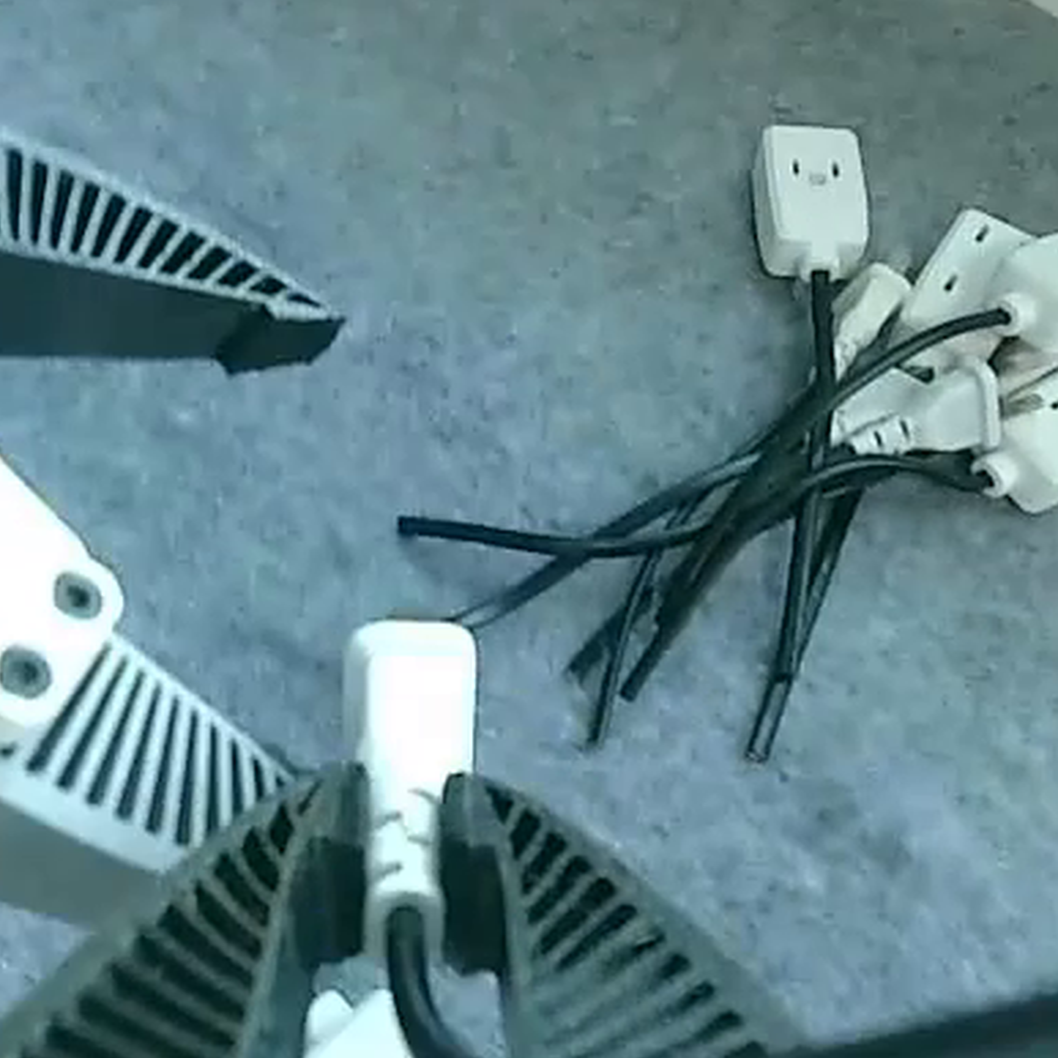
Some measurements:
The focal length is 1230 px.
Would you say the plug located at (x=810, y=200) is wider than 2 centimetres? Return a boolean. true
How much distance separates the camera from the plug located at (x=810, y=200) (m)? 0.34 metres
